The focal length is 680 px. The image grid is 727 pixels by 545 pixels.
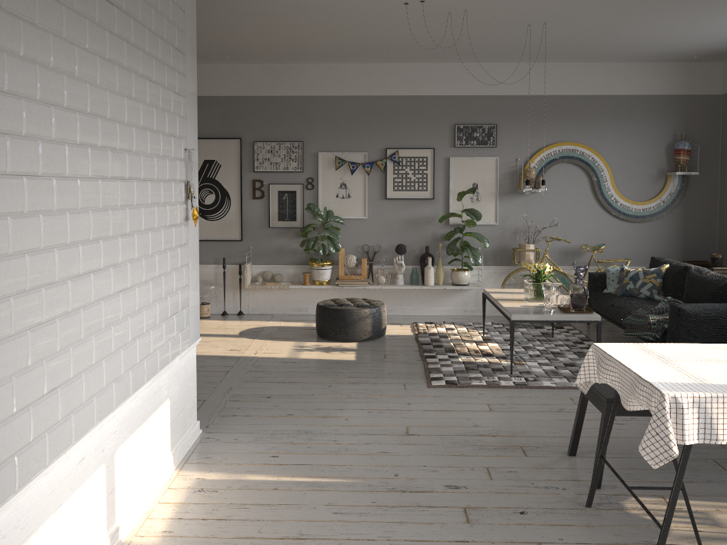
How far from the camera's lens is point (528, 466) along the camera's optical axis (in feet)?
12.5

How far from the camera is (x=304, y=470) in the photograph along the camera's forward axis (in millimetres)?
3735

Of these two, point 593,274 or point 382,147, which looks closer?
point 593,274

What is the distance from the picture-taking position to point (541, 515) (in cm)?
326

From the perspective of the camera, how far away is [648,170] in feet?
26.3

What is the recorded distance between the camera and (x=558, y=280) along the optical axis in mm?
7981

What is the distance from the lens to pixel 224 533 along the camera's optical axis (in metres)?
3.08

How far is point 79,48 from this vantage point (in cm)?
242

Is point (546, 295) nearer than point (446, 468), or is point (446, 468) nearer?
point (446, 468)

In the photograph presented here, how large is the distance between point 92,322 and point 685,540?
104 inches

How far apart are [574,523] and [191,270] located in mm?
2422

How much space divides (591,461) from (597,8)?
3.65 meters

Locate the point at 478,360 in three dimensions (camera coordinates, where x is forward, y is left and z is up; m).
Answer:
(6.01, -1.00, -0.76)

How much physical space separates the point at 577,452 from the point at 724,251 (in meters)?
5.08

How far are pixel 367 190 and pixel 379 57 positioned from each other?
5.08 feet

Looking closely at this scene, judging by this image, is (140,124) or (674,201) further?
(674,201)

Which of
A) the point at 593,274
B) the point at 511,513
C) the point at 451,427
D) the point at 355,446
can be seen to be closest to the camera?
the point at 511,513

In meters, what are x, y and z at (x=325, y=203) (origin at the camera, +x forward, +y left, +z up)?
(8.10, 0.45, 0.83)

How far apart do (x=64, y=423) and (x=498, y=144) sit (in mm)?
6524

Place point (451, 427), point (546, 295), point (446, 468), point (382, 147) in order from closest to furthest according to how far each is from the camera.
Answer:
point (446, 468)
point (451, 427)
point (546, 295)
point (382, 147)

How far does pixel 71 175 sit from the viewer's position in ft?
7.85

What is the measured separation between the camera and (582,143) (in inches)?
314

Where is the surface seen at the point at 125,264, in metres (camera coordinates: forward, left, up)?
(2.94, 1.03, 0.03)
